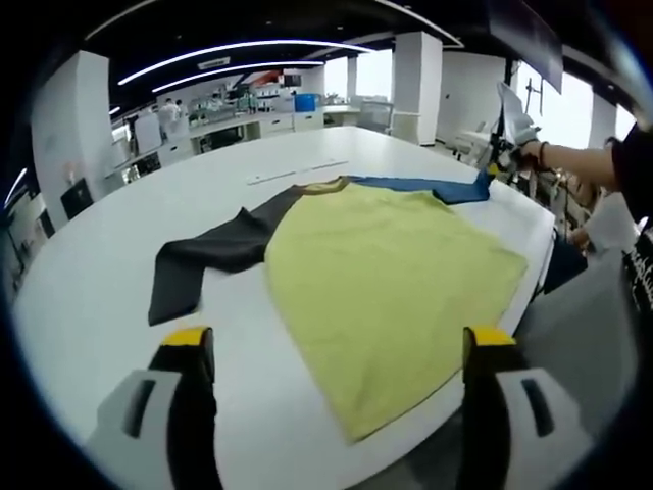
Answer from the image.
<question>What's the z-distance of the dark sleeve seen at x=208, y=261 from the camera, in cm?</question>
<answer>About 27.7cm from the camera.</answer>
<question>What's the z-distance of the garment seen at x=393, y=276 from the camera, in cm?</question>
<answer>About 26.7cm from the camera.</answer>
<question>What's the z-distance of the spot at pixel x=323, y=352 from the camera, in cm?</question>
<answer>About 18.9cm from the camera.</answer>
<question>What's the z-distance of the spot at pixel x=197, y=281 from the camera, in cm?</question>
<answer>About 25.3cm from the camera.</answer>
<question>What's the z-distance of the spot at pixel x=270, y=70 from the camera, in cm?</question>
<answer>About 508.3cm from the camera.</answer>
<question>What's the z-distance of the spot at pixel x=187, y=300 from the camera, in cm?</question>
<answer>About 22.5cm from the camera.</answer>
